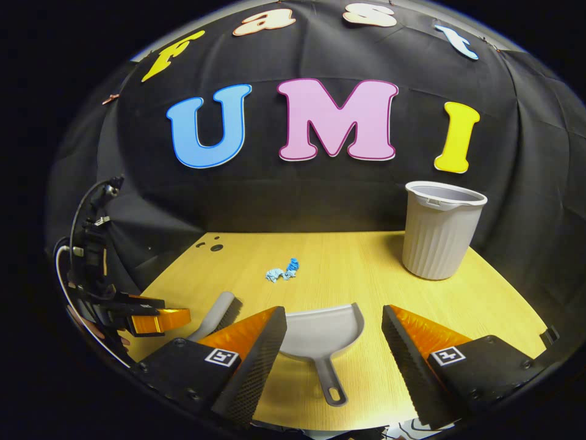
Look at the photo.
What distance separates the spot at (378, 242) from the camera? I'd say 62.3 centimetres.
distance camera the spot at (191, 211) About 75.4 centimetres.
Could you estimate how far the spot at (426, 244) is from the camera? The spot at (426, 244) sits about 37.5 centimetres away.
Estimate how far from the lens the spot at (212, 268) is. Its depth is about 58.1 centimetres.
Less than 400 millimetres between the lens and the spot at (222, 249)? No
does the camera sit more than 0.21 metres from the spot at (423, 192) Yes
